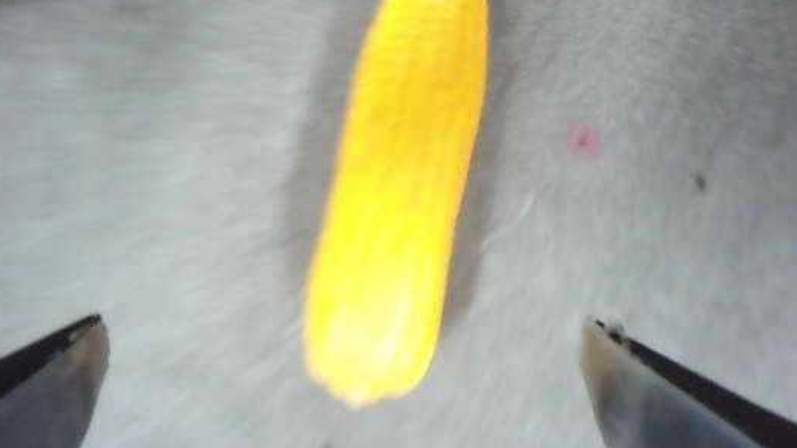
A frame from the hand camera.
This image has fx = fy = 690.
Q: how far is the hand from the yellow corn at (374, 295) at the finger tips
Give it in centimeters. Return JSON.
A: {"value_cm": 6.4}
